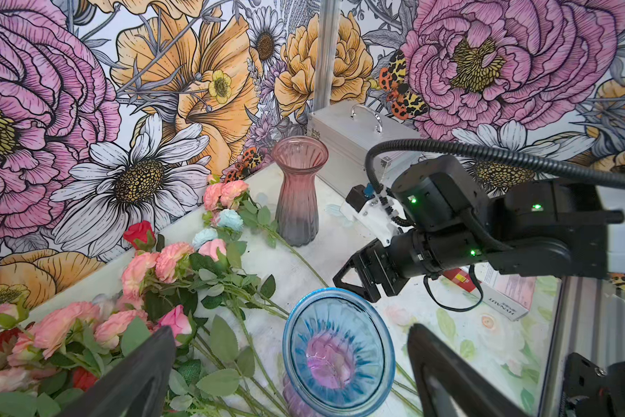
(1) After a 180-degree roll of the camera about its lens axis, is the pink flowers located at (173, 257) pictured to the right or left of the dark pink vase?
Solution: right
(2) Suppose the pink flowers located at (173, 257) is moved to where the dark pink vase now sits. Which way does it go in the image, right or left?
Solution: right
